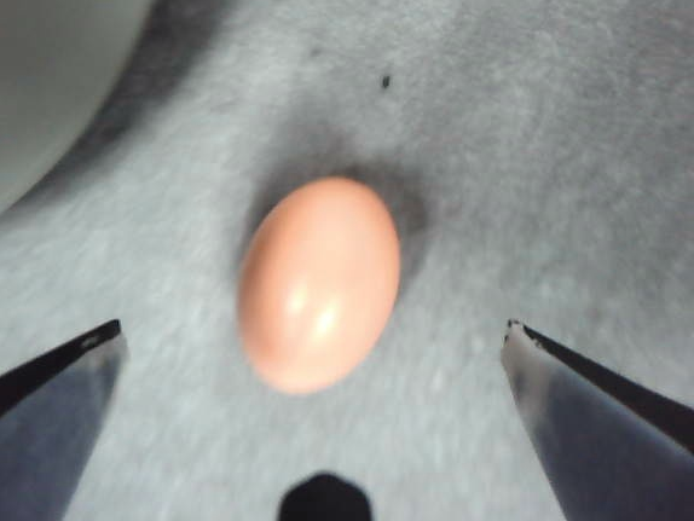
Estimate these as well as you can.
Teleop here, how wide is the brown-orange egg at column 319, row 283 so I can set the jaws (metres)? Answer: Just about 0.043 m.
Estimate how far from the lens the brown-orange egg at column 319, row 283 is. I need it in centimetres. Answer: Roughly 13.9 cm.
